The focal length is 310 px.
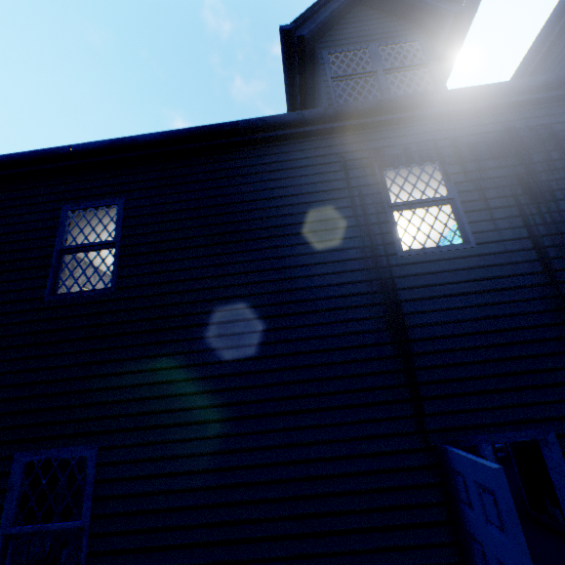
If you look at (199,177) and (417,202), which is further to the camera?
(199,177)

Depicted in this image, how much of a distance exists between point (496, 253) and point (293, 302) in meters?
2.78

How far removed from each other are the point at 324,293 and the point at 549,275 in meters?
2.87

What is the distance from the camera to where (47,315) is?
4.42 m

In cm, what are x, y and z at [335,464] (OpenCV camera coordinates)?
(58, 199, 350)

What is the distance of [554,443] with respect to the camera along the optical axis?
3.35 meters

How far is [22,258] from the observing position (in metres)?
4.78

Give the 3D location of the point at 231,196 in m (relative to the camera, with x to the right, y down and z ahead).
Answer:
(-0.78, -1.34, 4.80)

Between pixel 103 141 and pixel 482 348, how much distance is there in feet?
20.0

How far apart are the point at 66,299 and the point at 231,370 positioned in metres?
2.63

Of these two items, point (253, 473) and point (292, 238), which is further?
point (292, 238)

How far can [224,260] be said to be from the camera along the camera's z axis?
4450 mm

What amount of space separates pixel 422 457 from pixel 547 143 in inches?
190

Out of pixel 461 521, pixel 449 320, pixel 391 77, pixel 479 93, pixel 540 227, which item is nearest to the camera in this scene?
pixel 461 521

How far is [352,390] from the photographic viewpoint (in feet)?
12.2

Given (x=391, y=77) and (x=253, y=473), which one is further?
(x=391, y=77)

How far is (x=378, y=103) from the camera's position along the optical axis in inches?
181

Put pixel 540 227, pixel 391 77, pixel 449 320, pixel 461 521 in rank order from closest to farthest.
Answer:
pixel 461 521 → pixel 449 320 → pixel 540 227 → pixel 391 77

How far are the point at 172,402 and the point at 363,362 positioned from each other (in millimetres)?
2381

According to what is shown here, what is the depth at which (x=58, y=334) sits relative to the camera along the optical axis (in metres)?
4.31

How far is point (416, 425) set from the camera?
3.54 meters

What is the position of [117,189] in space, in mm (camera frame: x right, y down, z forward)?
(-2677, -1513, 5052)

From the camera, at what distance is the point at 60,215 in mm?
4970
